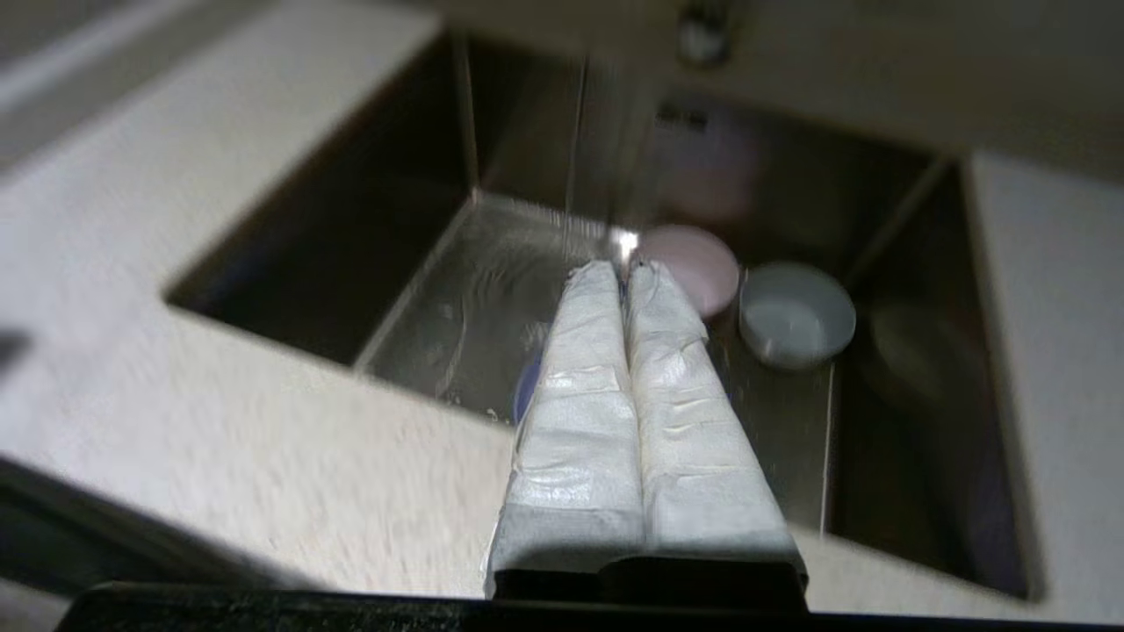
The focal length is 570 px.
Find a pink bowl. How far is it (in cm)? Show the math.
Pixel: (699, 264)
Endpoints: (660, 226), (732, 300)
Span in pixels = sqrt((732 - 660)^2 + (300 - 226)^2) = 103 px
Physical span ≈ 11.9 cm
Distance from the camera = focal length * physical span / span in pixels = 570 * 11.9 / 103 = 65.9 cm
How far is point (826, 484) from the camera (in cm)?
52.8
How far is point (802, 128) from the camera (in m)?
0.54
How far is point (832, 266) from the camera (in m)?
0.63
